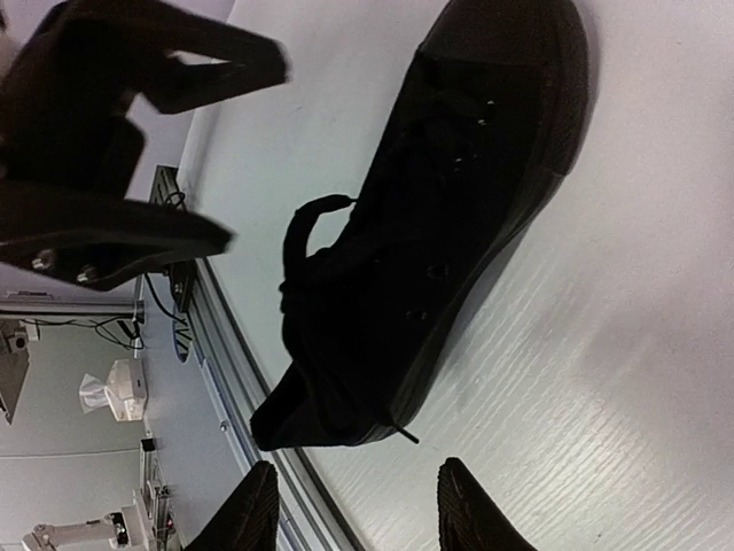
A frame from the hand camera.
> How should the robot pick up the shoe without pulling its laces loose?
Grip it by the sides or heel.
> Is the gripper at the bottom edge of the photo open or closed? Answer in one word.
Open
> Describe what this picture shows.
A black lace-up shoe lies on a white surface between dark gripper fingers, with a tissue box and some equipment in the background.
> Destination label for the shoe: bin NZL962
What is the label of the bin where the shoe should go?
The shoe should go in bin NZL962.
> Which of the spot at pixel (108,154) and the spot at pixel (449,395) is at the front, depth-wise?
The spot at pixel (108,154)
> Which of these two is further from the camera: the spot at pixel (237,93), the small white box @ (118,392)?
The small white box @ (118,392)
